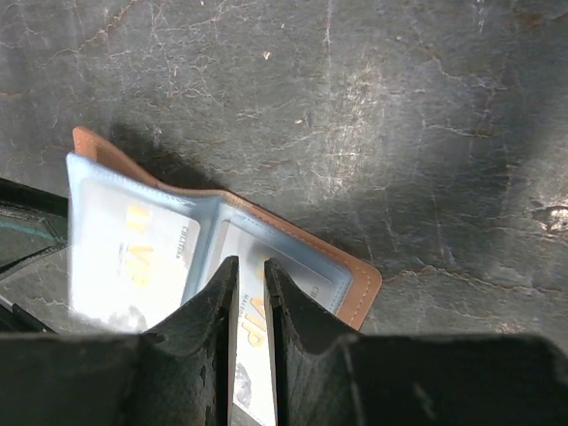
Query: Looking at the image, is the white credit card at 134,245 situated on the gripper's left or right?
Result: left
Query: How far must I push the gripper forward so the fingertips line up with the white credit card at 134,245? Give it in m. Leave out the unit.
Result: 0.020
